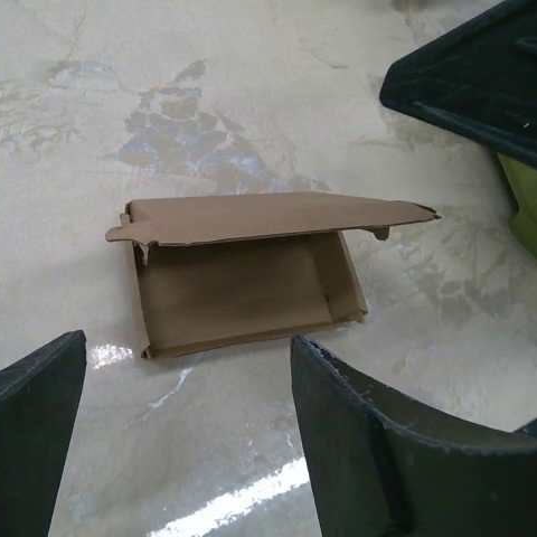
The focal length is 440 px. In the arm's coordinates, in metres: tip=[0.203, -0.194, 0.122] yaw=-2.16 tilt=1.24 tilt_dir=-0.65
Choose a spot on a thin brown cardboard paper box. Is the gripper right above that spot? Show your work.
Thin brown cardboard paper box: pixel (229, 269)
Where the gripper would land: (158, 387)
Error right in the picture ≈ 0.043 m
Error up in the picture ≈ 0.077 m
Picture right, in the arm's axes = (cos(yaw), sin(yaw)) = (cos(-2.16), sin(-2.16)) = (-0.556, -0.831)
Picture up, in the arm's axes = (-sin(yaw), cos(yaw)) = (0.831, -0.556)
Move = error right × picture right + error up × picture up = 0.043 × (-0.556, -0.831) + 0.077 × (0.831, -0.556) = (0.040, -0.079) m
Target = tip + move = (0.203, -0.194) + (0.040, -0.079) = (0.243, -0.273) m
Length of the move = √(0.040² + (-0.079)²) = 0.089 m
Lined up (within 0.02 m)? 0.089 ≥ 0.02, so no
